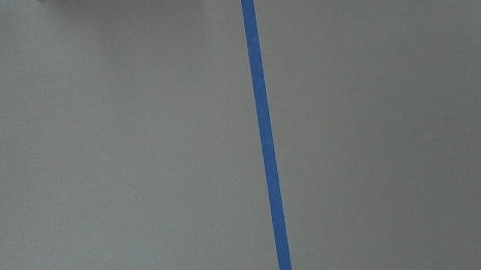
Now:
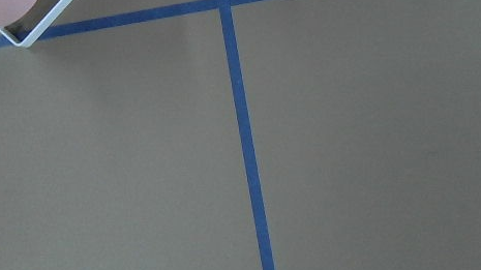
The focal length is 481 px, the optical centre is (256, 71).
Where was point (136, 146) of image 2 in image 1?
[145, 104]
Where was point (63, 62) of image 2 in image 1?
[72, 14]
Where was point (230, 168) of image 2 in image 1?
[242, 129]
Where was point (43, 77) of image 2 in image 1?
[51, 29]
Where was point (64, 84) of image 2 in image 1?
[72, 37]
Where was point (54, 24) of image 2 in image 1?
out of view
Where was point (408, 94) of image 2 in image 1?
[429, 59]
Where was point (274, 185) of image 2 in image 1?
[287, 149]
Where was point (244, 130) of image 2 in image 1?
[258, 91]
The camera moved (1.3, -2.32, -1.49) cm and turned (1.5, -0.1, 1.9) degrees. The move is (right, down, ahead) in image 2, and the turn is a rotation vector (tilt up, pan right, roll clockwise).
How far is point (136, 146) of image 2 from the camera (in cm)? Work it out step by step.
Match in image 1: (145, 104)
Lens distortion: small
Without the rotation = (145, 104) rotated by (-1.5, 0.1, -1.9) degrees = (147, 120)
Shift in y = 120 − 146 = -26 px
Pixels from centre = 120 − 71 = 49 px
Depth = (focal length × move down − pixels from centre × move ahead) / shift = (481 × (-2.32) − 49 × (-1.49)) / (-26) = (-1115.92 − (-73.01)) / (-26) = -1042.91 / (-26) = 40.1 cm
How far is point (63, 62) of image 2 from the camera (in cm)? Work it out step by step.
Match in image 1: (72, 14)
Lens distortion: small
Without the rotation = (72, 14) rotated by (-1.5, 0.1, -1.9) degrees = (72, 33)
Shift in y = 33 − 62 = -29 px
Pixels from centre = 33 − 71 = -38 px
Depth = (focal length × move down − pixels from centre × move ahead) / shift = (481 × (-2.32) − (-38) × (-1.49)) / (-29) = (-1115.92 − 56.62) / (-29) = -1172.54 / (-29) = 40.4 cm
